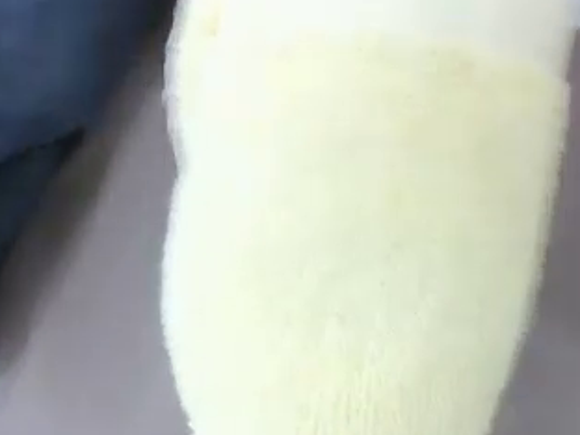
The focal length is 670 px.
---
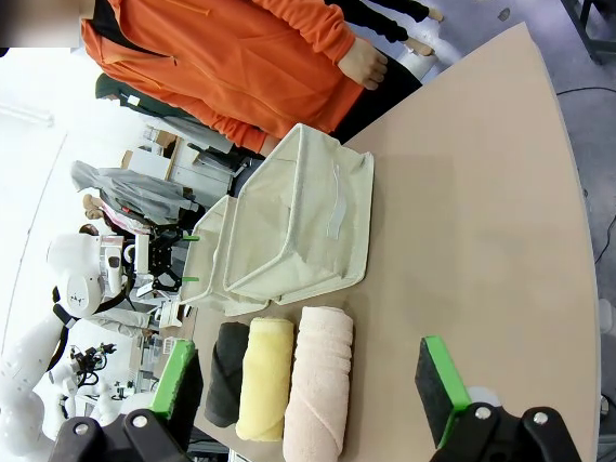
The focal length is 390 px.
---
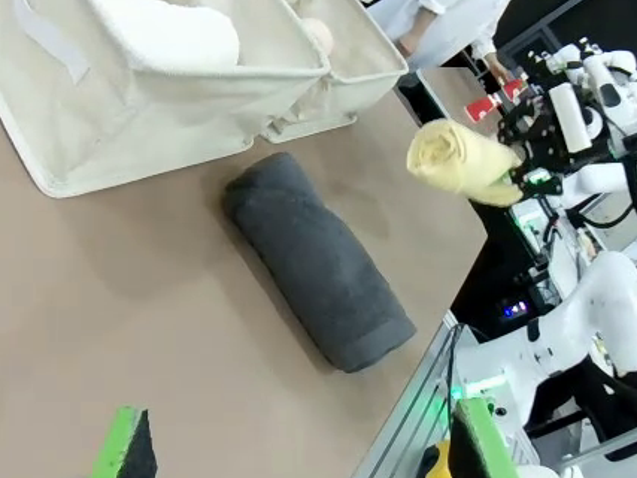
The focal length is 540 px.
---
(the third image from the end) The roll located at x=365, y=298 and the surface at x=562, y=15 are 63 mm apart.
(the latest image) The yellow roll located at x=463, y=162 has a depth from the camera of 609 mm.
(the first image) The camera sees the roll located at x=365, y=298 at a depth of 104 mm.
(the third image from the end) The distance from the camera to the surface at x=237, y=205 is 108 mm.
